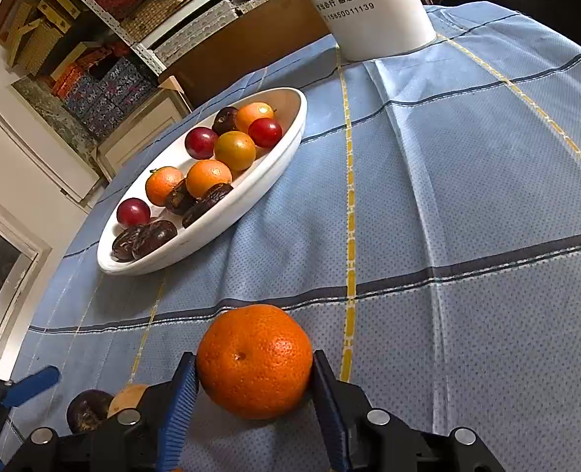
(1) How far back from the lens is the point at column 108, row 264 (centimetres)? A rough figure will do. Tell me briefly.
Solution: The point at column 108, row 264 is at a depth of 24 cm.
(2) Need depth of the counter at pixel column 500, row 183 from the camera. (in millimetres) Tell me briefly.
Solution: The distance from the camera to the counter at pixel column 500, row 183 is 134 mm.
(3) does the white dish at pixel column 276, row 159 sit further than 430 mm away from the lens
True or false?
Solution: false
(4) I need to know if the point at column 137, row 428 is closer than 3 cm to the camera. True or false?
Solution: false
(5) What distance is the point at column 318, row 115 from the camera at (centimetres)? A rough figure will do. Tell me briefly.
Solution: Along the camera's viewing axis, the point at column 318, row 115 is 29 cm out.
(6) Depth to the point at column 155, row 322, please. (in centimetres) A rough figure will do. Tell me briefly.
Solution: The point at column 155, row 322 has a depth from the camera of 20 cm.
